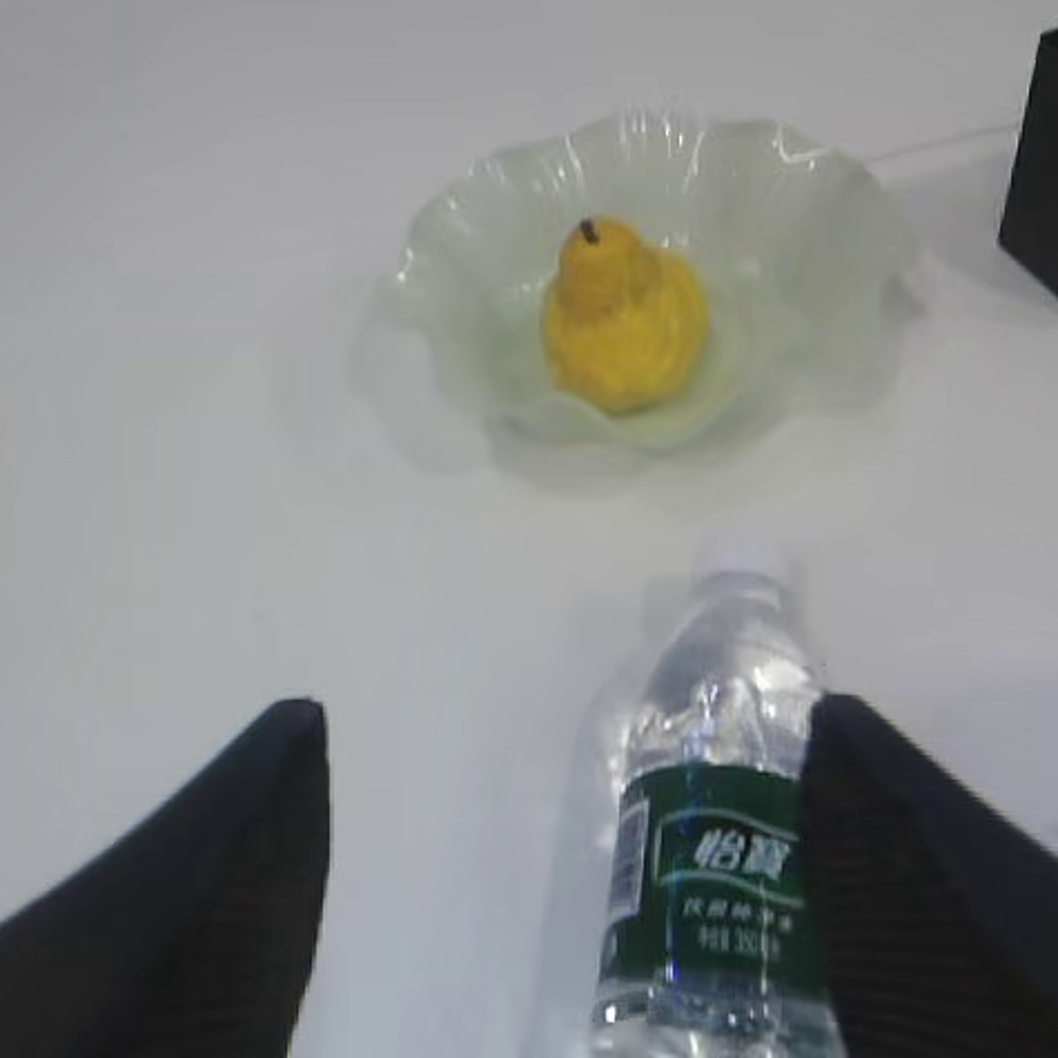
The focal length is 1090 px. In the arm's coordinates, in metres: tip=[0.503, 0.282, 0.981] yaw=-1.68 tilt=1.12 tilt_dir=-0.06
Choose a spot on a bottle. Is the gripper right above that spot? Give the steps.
Bottle: pixel (711, 952)
Where the gripper would land: below the picture
Offset right in the picture ≈ 0.022 m
Offset up in the picture ≈ 0.038 m
Picture right, in the arm's axes = (cos(yaw), sin(yaw)) = (cos(-1.68), sin(-1.68)) = (-0.109, -0.994)
Picture up, in the arm's axes = (-sin(yaw), cos(yaw)) = (0.994, -0.109)
Move = offset right × picture right + offset up × picture up = 0.022 × (-0.109, -0.994) + 0.038 × (0.994, -0.109) = (0.035, -0.026) m
Target = tip + move = (0.503, 0.282) + (0.035, -0.026) = (0.538, 0.256) m
Distance to move = √(0.035² + (-0.026)²) = 0.044 m
Lined up (within 0.02 m)? 0.044 ≥ 0.02, so no
